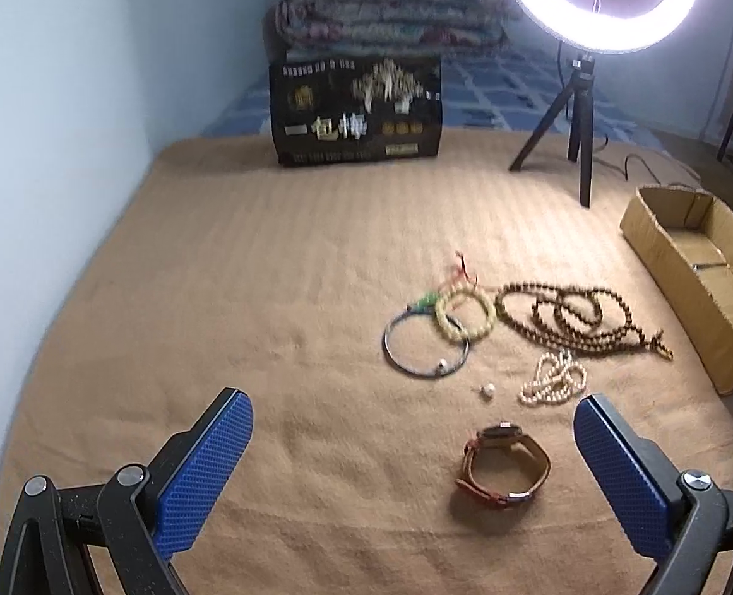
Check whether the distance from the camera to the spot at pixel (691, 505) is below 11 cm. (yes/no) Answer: Yes
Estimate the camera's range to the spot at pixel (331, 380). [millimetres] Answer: The z-distance from the camera to the spot at pixel (331, 380) is 305 mm.
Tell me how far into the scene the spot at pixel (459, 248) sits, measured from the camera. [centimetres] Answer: In camera coordinates, the spot at pixel (459, 248) has a depth of 40.1 cm.
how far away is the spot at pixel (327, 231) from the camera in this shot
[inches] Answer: Along the camera's viewing axis, the spot at pixel (327, 231) is 17.0 in out.
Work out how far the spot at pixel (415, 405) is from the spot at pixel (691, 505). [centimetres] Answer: From the spot at pixel (415, 405) to the spot at pixel (691, 505) it is 24.1 cm.
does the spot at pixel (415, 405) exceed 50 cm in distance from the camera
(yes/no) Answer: No
